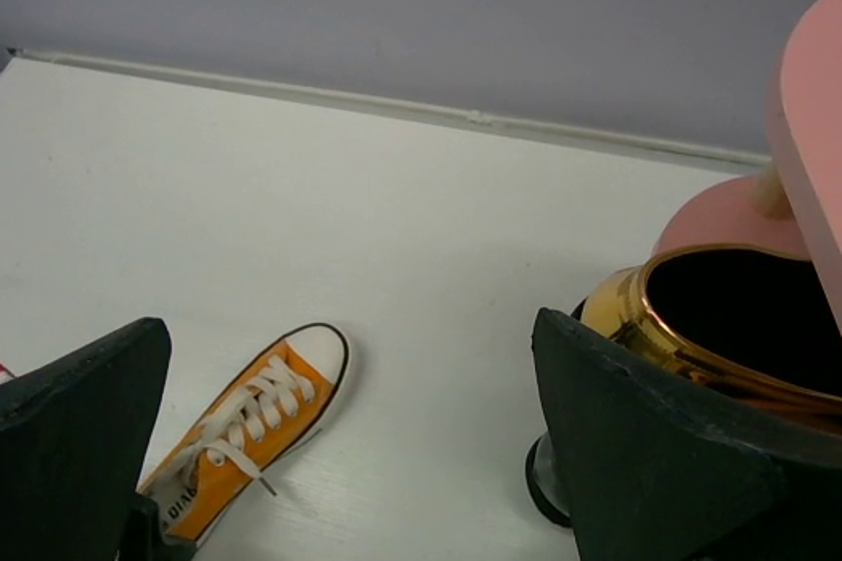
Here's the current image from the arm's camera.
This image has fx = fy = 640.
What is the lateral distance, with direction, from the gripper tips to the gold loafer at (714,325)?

right by 15.8 cm

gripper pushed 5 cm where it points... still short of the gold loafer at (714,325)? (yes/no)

yes

